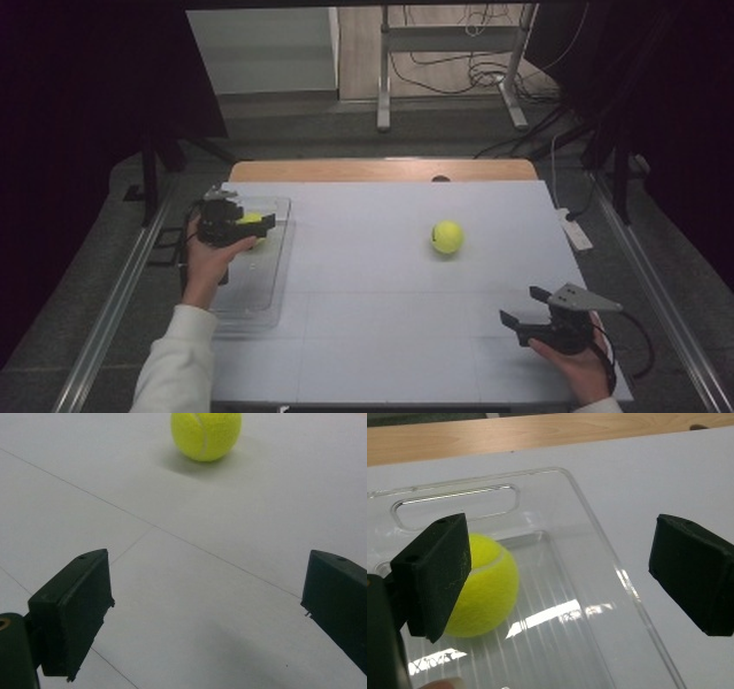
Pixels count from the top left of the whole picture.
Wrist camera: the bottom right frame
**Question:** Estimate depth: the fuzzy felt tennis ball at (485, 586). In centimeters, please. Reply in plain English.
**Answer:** Along the camera's viewing axis, the fuzzy felt tennis ball at (485, 586) is 15.3cm out.

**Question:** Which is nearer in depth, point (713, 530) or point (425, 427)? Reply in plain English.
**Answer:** Looking at point (713, 530) and point (425, 427), the camera sits closer to point (713, 530).

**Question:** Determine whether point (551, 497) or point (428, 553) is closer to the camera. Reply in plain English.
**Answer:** Measured from the camera, the closer of point (551, 497) and point (428, 553) is point (428, 553).

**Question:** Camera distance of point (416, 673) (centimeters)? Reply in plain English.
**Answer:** Relative to the camera, point (416, 673) sits at a depth of 16.5cm.

